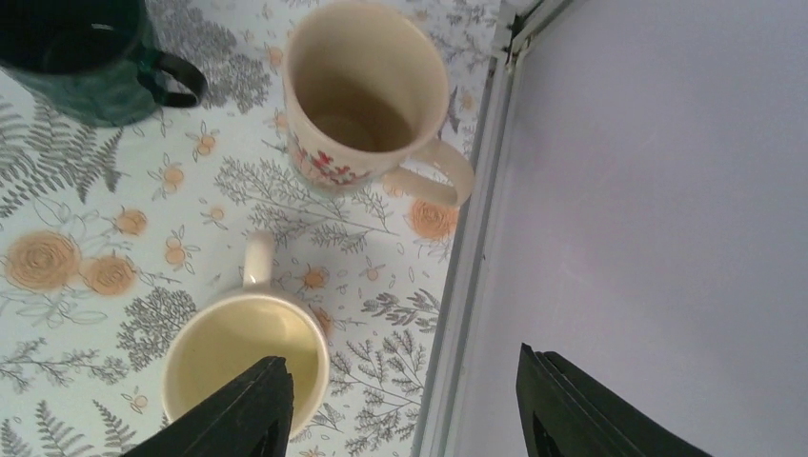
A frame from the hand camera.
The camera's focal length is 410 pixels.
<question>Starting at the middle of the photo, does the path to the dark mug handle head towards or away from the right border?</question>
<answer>away from</answer>
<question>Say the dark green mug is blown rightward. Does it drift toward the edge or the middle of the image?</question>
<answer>the middle</answer>
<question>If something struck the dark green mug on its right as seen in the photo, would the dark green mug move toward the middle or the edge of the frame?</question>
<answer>the edge</answer>
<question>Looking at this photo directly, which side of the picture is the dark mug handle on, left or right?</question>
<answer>left</answer>
